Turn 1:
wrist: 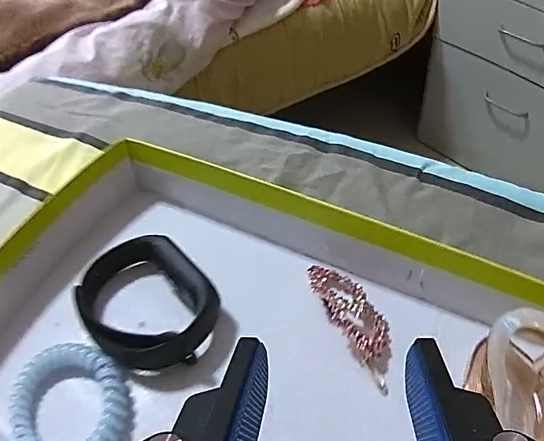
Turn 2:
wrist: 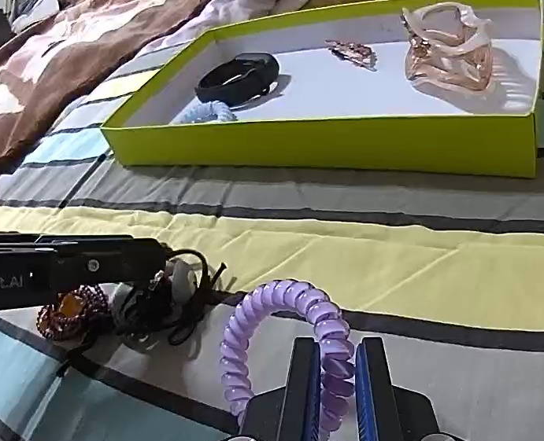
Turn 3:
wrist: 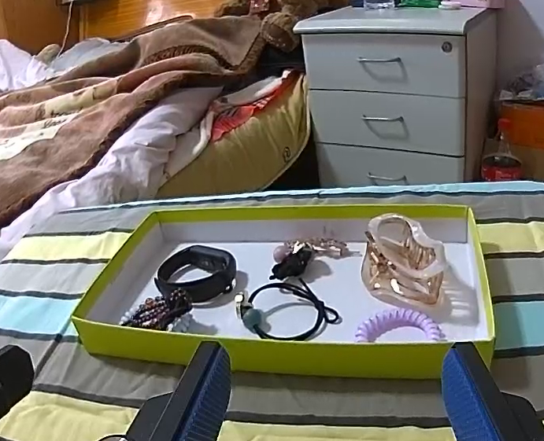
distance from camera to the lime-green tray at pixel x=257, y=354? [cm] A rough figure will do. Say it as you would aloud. Twenty-eight centimetres
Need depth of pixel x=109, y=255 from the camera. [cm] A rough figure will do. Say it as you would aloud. Forty-five centimetres
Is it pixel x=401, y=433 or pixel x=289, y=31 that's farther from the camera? Pixel x=289, y=31
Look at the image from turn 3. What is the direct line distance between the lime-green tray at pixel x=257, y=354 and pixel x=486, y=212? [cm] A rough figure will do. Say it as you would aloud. Twenty-five centimetres
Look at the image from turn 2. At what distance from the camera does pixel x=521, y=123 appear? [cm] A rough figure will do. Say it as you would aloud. Seventeen centimetres
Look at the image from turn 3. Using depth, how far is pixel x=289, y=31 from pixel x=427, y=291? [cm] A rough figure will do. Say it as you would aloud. Ninety-eight centimetres
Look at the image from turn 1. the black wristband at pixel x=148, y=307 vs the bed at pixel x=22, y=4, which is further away The bed
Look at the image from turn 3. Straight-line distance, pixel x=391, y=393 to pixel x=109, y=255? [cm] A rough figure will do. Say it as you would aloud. Thirty centimetres
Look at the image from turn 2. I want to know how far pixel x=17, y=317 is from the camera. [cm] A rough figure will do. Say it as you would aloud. Twenty-six centimetres
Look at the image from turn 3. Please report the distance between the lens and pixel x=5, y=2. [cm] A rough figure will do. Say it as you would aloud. One hundred eighty-two centimetres
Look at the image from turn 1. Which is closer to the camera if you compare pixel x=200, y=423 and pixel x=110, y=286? Pixel x=200, y=423
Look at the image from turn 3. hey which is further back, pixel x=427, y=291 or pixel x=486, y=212 Pixel x=486, y=212
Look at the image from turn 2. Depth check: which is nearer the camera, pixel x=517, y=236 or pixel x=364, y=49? Pixel x=517, y=236
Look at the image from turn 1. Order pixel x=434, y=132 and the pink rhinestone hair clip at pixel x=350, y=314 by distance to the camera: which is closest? The pink rhinestone hair clip at pixel x=350, y=314
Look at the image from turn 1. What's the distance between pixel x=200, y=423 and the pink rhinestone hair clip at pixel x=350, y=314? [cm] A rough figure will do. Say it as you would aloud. Twelve centimetres
